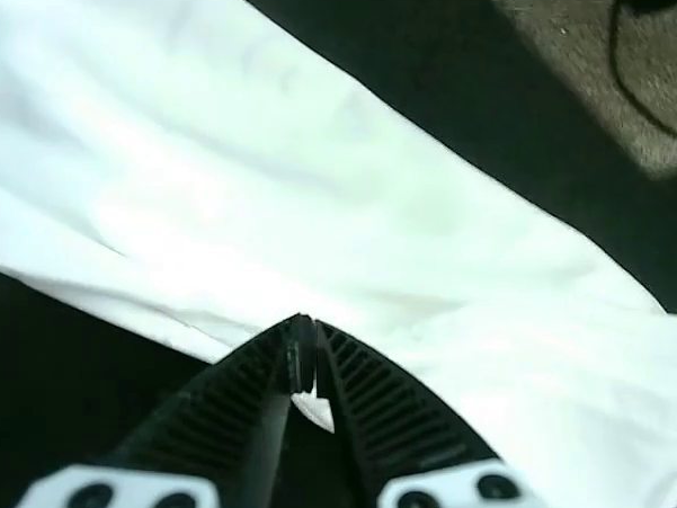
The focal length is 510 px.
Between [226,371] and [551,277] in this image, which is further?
[551,277]

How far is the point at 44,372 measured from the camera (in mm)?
189

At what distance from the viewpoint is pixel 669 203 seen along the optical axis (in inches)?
7.62

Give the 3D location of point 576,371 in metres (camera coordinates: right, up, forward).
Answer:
(0.094, -0.046, 0.199)

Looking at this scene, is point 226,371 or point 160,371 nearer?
point 226,371

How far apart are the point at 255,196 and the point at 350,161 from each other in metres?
0.037

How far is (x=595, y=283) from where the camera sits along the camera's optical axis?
0.195 m

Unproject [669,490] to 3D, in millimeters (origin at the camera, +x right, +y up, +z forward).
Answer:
(138, -99, 208)

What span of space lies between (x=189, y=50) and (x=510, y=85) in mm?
114

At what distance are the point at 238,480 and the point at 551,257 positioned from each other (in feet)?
0.501

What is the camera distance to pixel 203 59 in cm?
17.6

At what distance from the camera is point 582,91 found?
186mm

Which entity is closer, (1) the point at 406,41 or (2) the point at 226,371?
(2) the point at 226,371

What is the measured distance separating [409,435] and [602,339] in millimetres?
141

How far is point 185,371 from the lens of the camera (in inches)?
7.54

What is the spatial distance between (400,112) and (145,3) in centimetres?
9.3

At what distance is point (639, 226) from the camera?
7.64 inches

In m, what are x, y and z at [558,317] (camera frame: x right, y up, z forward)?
(0.085, -0.024, 0.195)

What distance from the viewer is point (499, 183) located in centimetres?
18.9

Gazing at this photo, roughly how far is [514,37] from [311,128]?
0.262ft

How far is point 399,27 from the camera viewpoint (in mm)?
179
